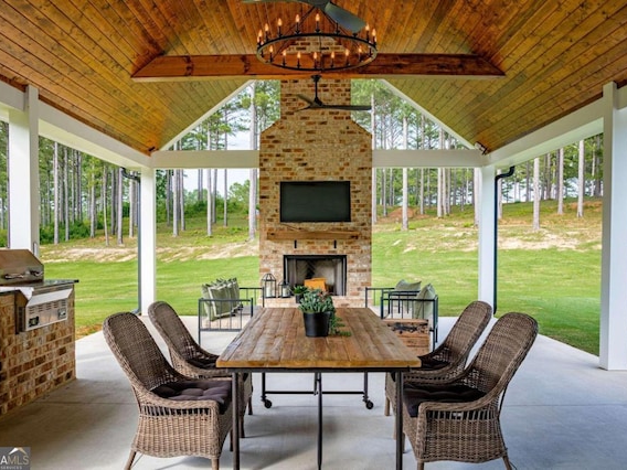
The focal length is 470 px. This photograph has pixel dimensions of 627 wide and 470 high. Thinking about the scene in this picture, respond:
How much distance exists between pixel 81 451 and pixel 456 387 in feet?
7.98

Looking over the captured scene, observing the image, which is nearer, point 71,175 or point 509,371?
point 509,371

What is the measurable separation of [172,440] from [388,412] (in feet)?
5.58

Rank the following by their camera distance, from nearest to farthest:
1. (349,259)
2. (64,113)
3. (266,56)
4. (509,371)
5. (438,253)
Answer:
(509,371) < (64,113) < (266,56) < (349,259) < (438,253)

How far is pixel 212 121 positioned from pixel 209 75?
1063cm

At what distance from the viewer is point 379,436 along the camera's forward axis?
10.5 ft

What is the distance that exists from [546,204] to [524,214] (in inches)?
45.8

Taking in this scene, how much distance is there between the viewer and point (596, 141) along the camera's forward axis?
16.8 metres

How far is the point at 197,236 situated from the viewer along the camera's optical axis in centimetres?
1710

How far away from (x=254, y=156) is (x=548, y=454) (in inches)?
261

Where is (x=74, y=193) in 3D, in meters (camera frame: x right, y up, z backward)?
(-8.96, 1.55, -17.51)

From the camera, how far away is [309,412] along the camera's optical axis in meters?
3.70

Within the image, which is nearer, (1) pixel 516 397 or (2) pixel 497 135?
(1) pixel 516 397

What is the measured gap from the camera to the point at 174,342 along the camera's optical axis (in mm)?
3358

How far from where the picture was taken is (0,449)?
3.04 metres

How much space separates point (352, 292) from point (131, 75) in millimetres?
4879

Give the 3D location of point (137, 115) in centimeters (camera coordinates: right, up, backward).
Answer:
(-264, 179, -700)

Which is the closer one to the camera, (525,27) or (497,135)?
(525,27)

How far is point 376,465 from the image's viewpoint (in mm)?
2784

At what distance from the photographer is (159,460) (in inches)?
113

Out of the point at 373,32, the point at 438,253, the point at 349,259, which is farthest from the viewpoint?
the point at 438,253

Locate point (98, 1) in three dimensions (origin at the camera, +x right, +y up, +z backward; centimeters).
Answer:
(-199, 216, -432)

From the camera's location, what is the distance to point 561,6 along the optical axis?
4.19 meters
